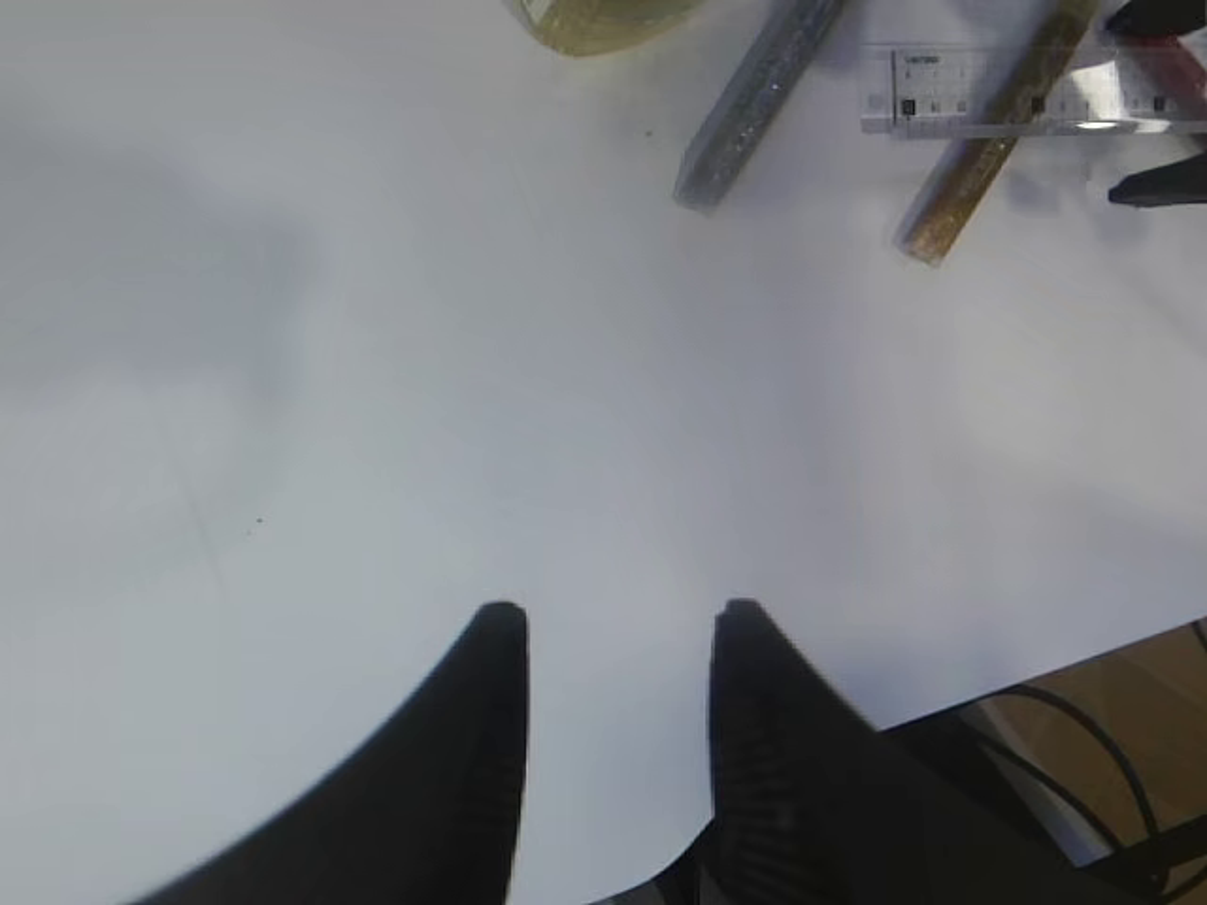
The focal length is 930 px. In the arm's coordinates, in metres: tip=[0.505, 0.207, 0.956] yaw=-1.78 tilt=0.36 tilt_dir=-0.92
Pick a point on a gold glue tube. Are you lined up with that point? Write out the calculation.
Gold glue tube: pixel (936, 227)
Spot straight below the gripper: (479, 462)
Gap right in the picture ≈ 0.163 m
Gap up in the picture ≈ 0.080 m
Picture right, in the arm's axes = (cos(yaw), sin(yaw)) = (cos(-1.78), sin(-1.78)) = (-0.208, -0.978)
Picture up, in the arm's axes = (-sin(yaw), cos(yaw)) = (0.978, -0.208)
Move = gap right × picture right + gap up × picture up = 0.163 × (-0.208, -0.978) + 0.080 × (0.978, -0.208) = (0.044, -0.176) m
New position = tip + move = (0.505, 0.207) + (0.044, -0.176) = (0.549, 0.031) m
Distance to move = √(0.044² + (-0.176)²) = 0.181 m
Lined up (within 0.02 m)? 0.181 ≥ 0.02, so no
